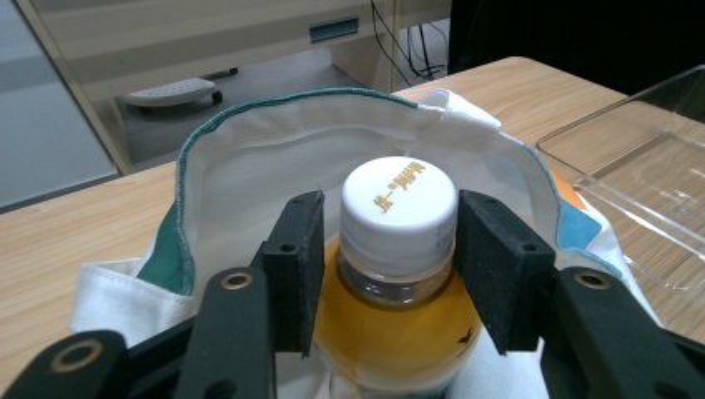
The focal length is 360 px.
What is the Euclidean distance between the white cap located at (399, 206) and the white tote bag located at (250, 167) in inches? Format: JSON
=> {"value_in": 4.0}
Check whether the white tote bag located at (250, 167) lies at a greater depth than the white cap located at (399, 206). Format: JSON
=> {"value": true}
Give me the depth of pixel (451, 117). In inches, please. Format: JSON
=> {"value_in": 5.5}
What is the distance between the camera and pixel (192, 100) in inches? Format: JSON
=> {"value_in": 66.3}
